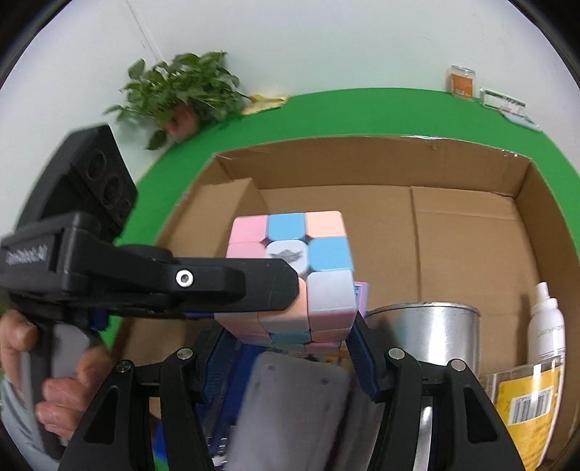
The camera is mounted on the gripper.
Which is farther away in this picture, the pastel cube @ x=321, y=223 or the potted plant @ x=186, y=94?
The potted plant is further away.

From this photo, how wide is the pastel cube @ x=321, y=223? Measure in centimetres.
That'd be about 1.6 cm.

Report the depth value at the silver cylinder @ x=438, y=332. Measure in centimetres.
Roughly 10.1 cm from the viewpoint.

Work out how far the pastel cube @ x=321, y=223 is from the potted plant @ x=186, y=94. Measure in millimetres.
785 mm or so.

